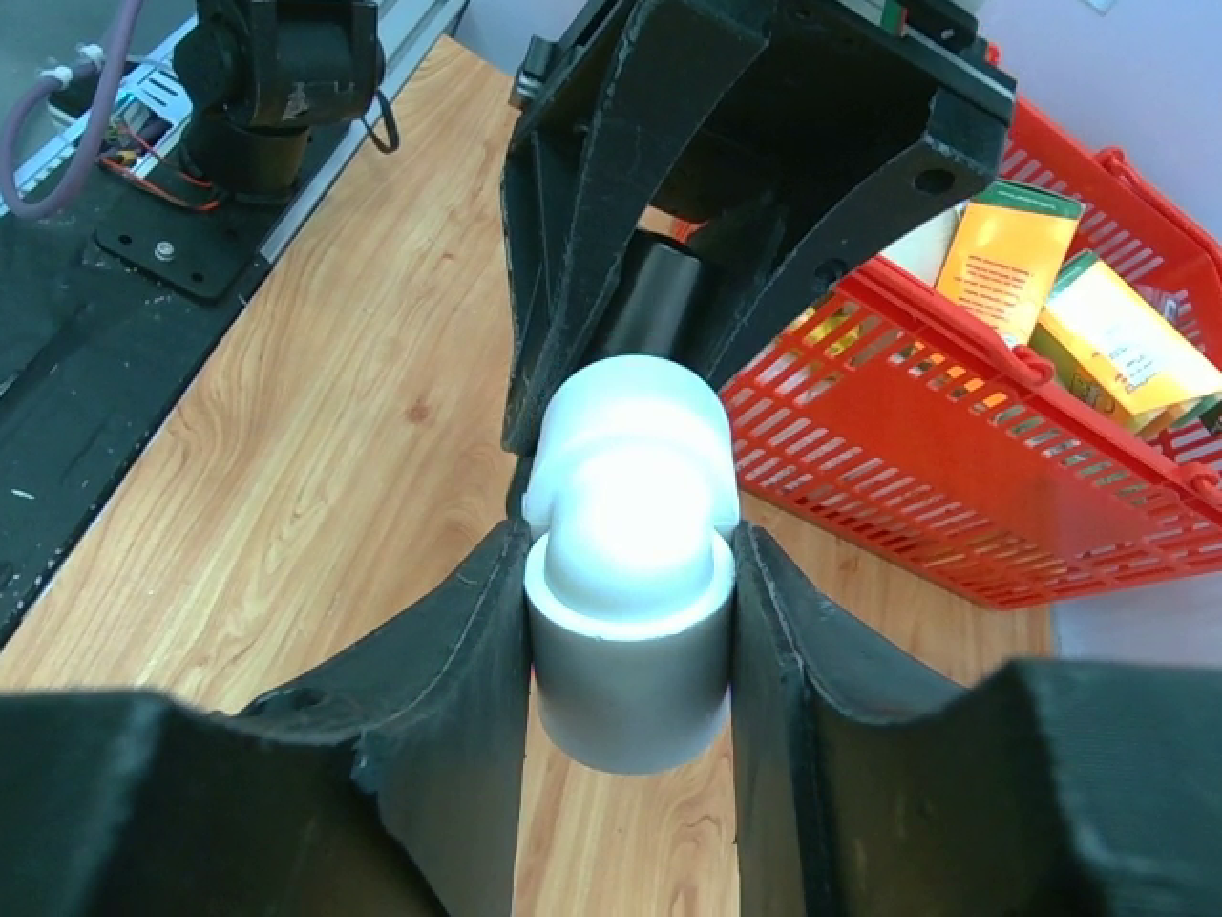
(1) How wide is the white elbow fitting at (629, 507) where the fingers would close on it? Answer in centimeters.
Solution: 3
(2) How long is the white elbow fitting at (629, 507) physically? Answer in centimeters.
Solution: 7
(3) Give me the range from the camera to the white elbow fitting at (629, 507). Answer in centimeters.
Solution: 12
